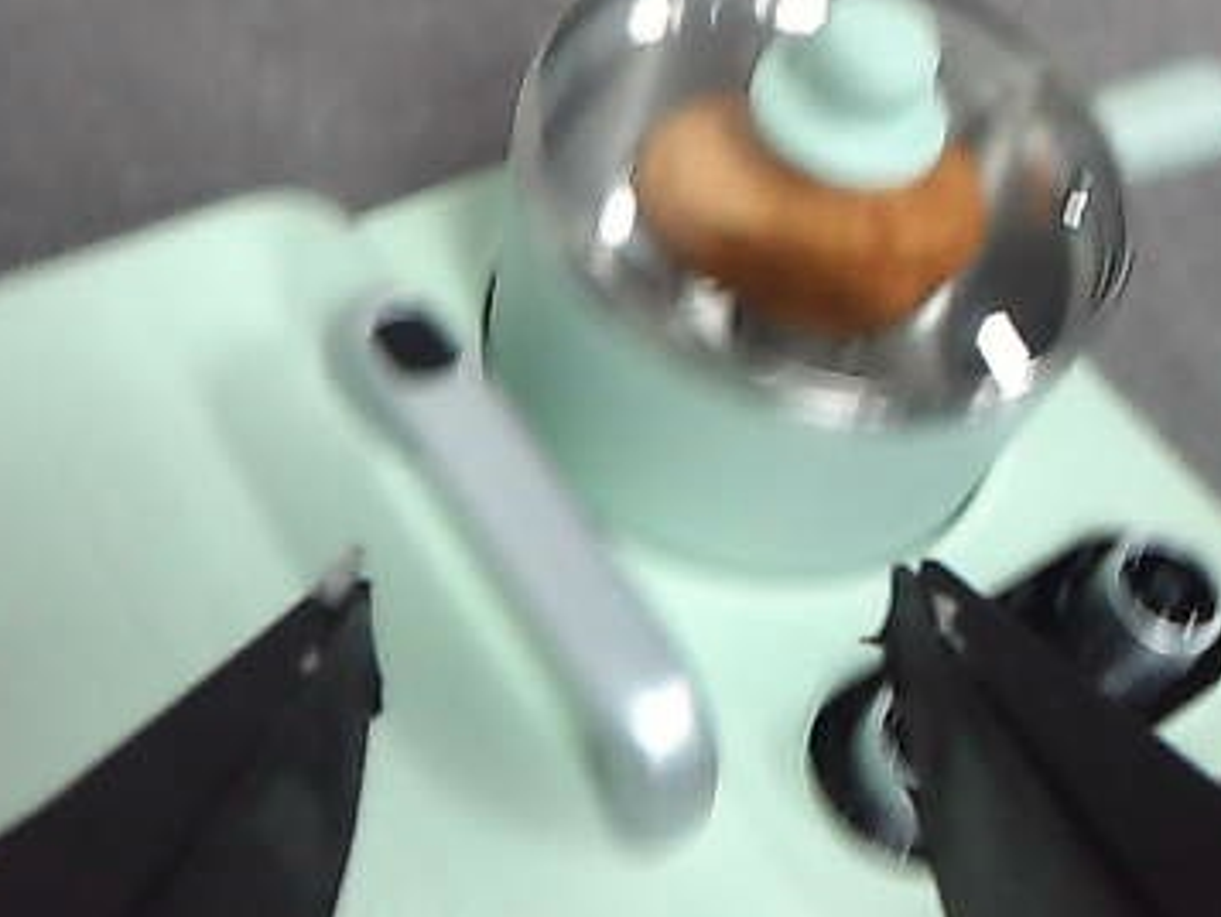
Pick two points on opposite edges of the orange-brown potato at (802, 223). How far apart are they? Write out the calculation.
Real size ≈ 9.4 cm
Endpoints: (635, 190), (977, 258)
Apparent size = √((977 - 635)² + (258 - 190)²) = 349 px
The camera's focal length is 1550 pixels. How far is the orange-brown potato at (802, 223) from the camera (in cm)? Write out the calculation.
Distance = focal length × real size / apparent size = 1550 × 9.4 / 349 = 41.7 cm
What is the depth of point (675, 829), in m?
0.33
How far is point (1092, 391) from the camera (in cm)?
47.9
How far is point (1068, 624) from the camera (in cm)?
42.1
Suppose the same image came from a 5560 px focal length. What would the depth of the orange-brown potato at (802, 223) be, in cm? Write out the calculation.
Distance = focal length × real size / apparent size = 5560 × 9.4 / 349 = 149.8 cm
